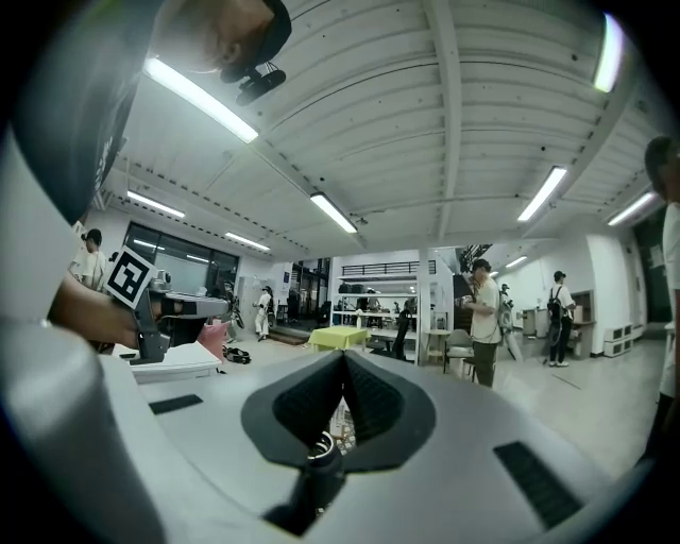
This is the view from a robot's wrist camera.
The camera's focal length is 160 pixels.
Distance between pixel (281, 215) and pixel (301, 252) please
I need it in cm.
192.4 cm
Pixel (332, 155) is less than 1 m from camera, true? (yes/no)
no
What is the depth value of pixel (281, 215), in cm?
303.2 cm
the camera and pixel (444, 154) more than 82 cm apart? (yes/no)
yes
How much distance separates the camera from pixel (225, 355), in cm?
232.3 cm
